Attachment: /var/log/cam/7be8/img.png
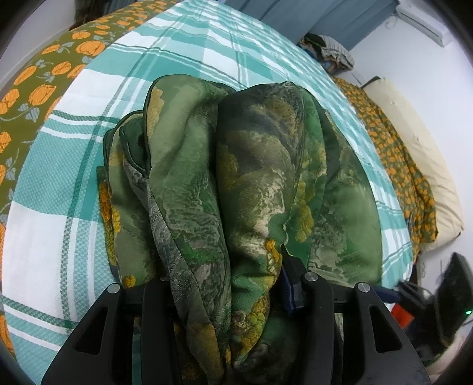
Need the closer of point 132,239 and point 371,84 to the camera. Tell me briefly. The nearer one is point 132,239.
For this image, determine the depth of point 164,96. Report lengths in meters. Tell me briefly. Roughly 0.078 m from the viewpoint.
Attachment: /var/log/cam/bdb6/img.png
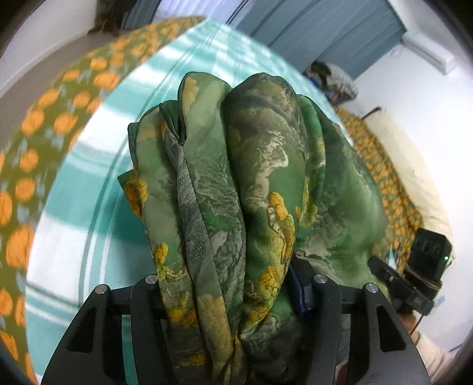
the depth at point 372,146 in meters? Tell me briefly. I'd say 1.159 m.
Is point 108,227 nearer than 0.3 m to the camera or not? Yes
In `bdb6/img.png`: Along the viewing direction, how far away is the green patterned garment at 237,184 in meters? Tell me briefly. 0.077 m.
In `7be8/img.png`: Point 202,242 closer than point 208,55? Yes
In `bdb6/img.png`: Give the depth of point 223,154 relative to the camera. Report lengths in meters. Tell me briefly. Roughly 0.080 m.
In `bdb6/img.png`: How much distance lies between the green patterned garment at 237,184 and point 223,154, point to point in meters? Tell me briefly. That's roughly 0.015 m.
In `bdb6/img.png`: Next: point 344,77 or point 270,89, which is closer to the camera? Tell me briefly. Point 270,89.
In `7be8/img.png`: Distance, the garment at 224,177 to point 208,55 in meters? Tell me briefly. Estimated: 0.279 m.
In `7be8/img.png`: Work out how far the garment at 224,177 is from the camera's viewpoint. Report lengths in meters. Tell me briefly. 0.085 m.
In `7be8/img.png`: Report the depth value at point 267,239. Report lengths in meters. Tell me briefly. Its depth is about 0.077 m.
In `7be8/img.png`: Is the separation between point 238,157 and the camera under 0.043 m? No
